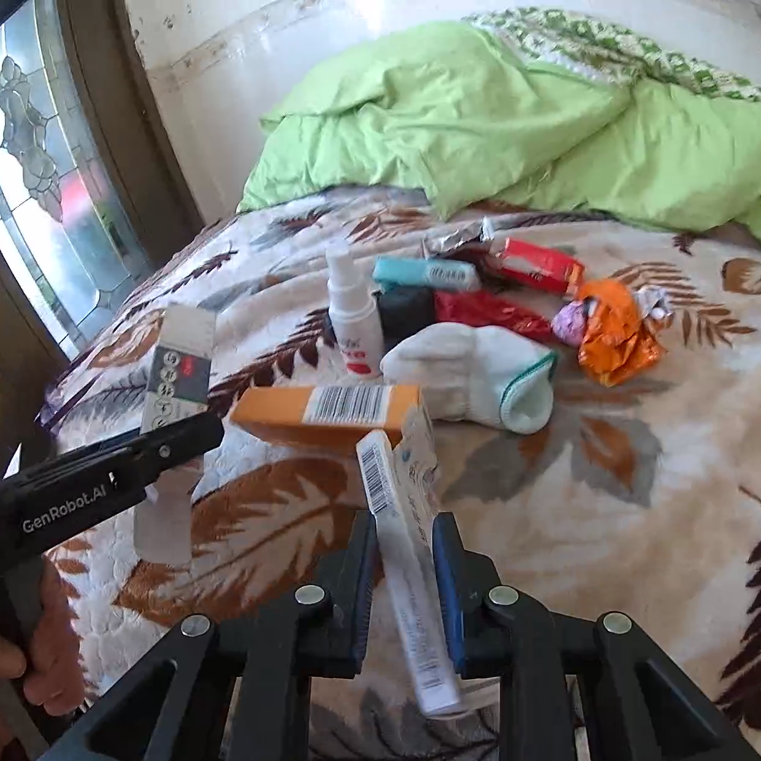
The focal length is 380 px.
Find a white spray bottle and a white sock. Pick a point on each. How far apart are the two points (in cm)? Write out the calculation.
White spray bottle: pixel (352, 319), depth ~ 21.7 cm
White sock: pixel (468, 374), depth ~ 19.8 cm
Gap across the image ~ 7.4 cm
Depth gap = 21.7 - 19.8 = 1.9 cm
Total distance = sqrt(gap across the image**2 + depth gap**2) = sqrt(7.4**2 + 1.9**2) = 7.6 cm
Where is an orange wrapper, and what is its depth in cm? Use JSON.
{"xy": [615, 335], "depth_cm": 19.0}
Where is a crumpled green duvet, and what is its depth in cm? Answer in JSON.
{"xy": [530, 123], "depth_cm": 34.5}
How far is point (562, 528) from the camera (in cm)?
16.3
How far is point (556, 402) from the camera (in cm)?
21.5
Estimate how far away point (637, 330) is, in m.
0.188
